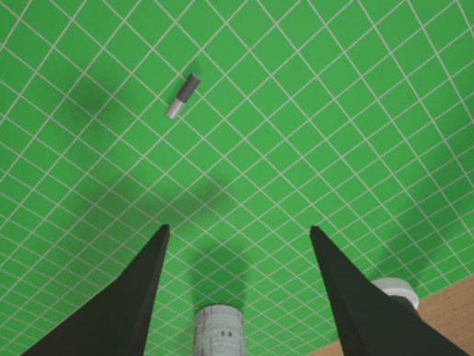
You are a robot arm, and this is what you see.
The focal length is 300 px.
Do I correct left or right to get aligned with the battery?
left
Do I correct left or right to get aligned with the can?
left
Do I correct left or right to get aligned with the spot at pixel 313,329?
right
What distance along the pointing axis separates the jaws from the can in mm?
108
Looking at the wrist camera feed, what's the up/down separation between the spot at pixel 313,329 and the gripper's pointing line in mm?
354 down
